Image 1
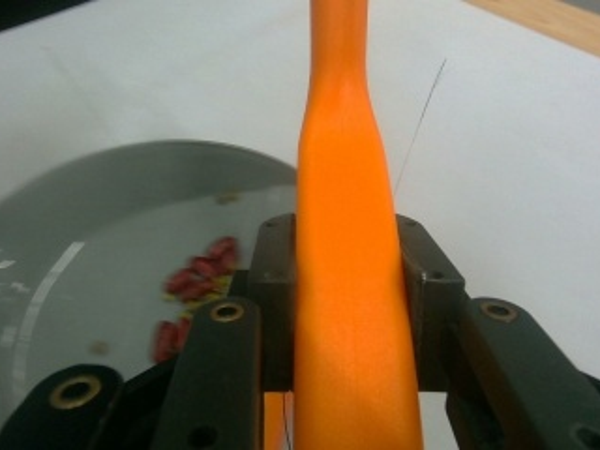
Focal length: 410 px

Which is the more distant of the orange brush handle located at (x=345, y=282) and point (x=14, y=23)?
point (x=14, y=23)
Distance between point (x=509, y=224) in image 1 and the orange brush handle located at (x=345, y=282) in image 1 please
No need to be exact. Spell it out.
sixteen centimetres
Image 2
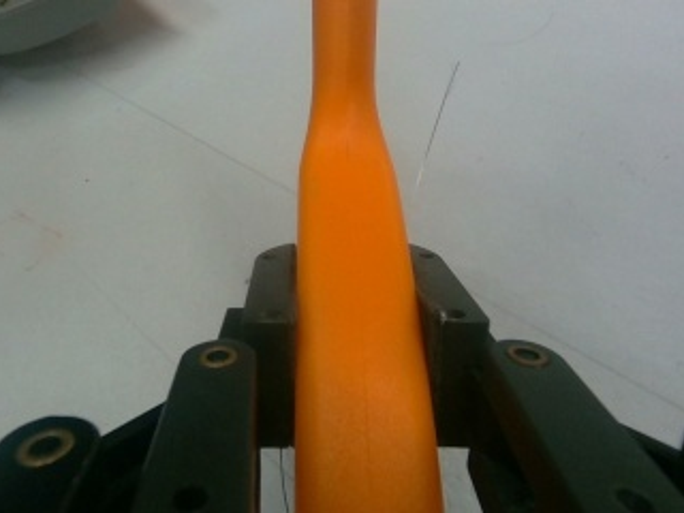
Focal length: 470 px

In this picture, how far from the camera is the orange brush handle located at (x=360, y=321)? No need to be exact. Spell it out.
eight centimetres
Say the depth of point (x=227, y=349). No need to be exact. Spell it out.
seven centimetres
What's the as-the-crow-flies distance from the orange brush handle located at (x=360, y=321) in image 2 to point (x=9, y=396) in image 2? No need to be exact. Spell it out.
eighteen centimetres
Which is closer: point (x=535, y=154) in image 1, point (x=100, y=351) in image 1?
point (x=100, y=351) in image 1
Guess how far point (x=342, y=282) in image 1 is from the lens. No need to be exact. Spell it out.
eight centimetres
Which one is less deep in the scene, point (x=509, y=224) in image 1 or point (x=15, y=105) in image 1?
point (x=509, y=224) in image 1
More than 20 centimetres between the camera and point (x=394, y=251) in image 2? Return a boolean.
false
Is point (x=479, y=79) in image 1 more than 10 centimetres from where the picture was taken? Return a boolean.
true
